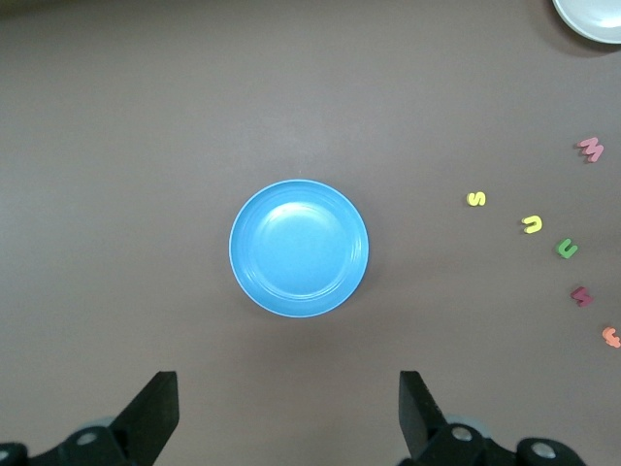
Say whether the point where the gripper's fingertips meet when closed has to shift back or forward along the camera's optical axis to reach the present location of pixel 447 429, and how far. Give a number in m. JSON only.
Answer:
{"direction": "back", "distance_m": 0.056}

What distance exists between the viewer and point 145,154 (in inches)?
21.52

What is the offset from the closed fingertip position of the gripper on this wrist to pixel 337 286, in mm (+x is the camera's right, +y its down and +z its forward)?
(45, 10, 383)

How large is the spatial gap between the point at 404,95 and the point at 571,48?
0.801 feet

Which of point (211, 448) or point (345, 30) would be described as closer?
point (345, 30)

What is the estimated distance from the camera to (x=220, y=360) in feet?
1.882

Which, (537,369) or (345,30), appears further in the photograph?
(537,369)

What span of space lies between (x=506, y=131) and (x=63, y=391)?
77.7 cm

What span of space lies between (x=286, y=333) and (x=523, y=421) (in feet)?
1.290

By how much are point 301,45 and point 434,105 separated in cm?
20.8

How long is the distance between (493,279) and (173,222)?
48.4 cm

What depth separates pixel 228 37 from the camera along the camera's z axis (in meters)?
0.531

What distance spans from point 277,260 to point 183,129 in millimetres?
234

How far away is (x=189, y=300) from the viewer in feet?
1.856

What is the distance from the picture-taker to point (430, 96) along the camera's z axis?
0.536 meters

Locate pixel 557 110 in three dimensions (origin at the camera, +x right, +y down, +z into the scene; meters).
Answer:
(0.351, -0.183, 0.537)

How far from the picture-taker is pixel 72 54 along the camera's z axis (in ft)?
1.753

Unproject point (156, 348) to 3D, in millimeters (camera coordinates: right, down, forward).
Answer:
(-240, 170, 573)

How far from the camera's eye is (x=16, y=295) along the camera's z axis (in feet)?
1.861

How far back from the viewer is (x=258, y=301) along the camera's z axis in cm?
54.2

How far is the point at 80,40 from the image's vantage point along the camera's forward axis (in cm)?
53.2

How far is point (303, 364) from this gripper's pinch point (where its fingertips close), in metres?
0.430

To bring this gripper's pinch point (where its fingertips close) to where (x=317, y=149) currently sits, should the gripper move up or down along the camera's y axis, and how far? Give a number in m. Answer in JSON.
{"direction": "up", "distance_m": 0.188}

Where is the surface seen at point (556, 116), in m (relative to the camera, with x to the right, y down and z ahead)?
(0.350, -0.174, 0.537)

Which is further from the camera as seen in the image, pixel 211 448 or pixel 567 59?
pixel 211 448
